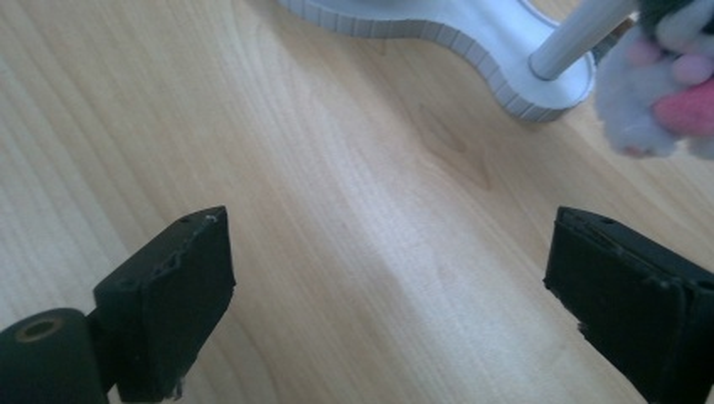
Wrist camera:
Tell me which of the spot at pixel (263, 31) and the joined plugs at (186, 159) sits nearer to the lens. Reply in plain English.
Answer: I can't see the joined plugs here.
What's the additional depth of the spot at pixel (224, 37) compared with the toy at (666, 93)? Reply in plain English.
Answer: 0.087 meters farther.
